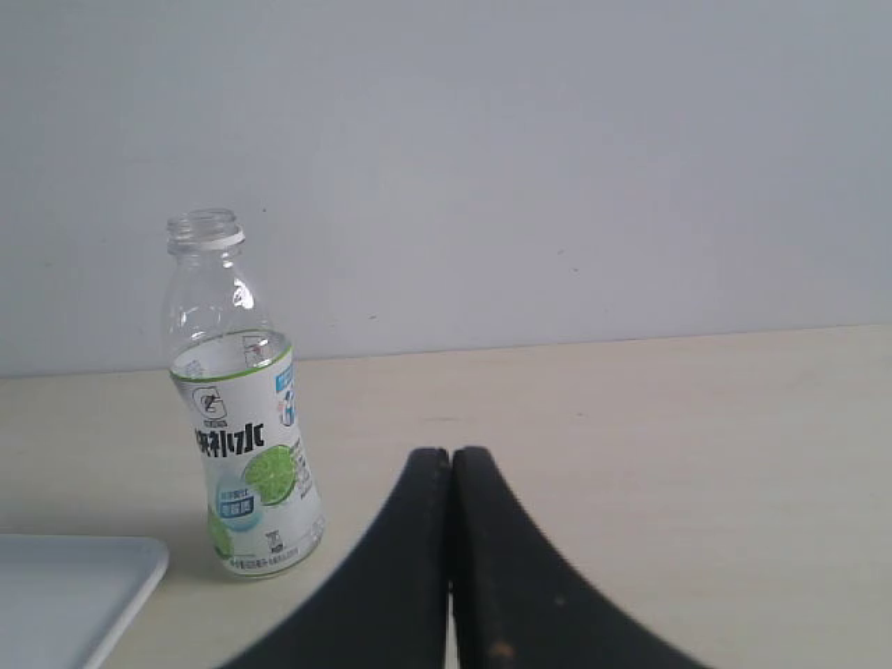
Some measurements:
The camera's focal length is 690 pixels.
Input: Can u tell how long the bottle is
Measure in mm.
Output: 231
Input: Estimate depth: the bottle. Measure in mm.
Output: 395
